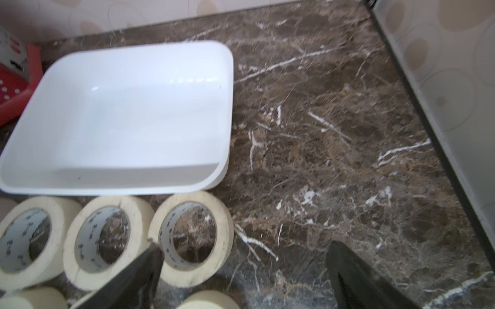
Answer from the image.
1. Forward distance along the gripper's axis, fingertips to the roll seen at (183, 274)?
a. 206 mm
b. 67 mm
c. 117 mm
b
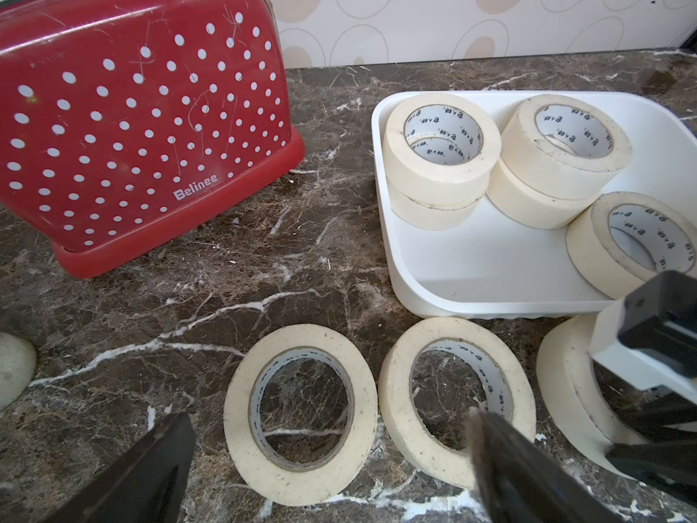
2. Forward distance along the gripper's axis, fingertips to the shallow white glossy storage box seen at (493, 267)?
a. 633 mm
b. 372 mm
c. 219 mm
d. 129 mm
c
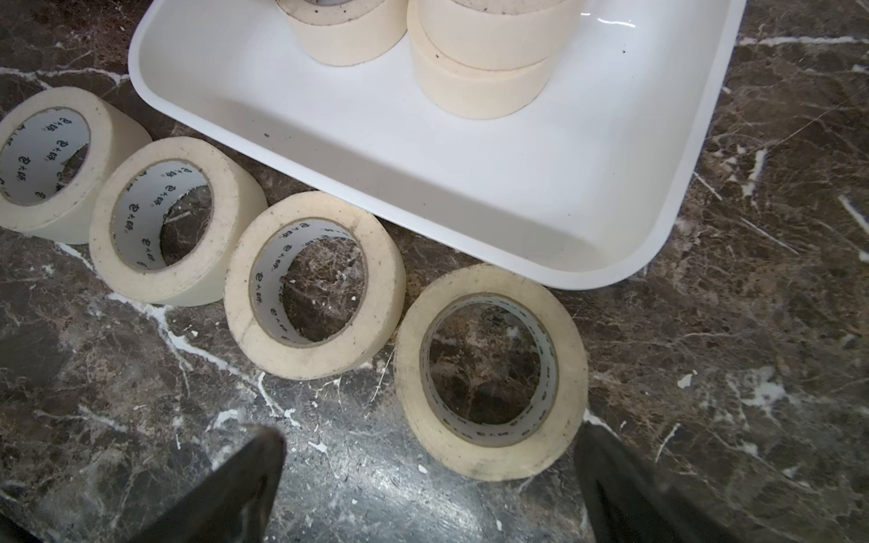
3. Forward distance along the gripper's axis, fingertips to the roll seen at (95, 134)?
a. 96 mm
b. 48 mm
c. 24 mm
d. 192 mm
d
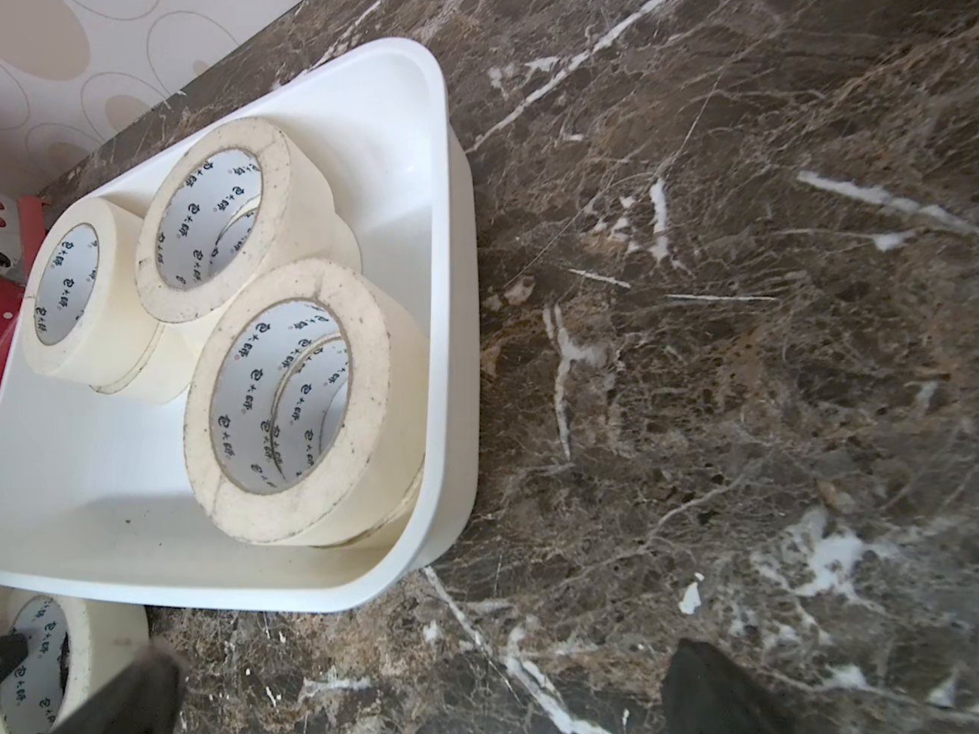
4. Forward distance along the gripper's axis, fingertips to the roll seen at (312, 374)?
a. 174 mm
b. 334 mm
a
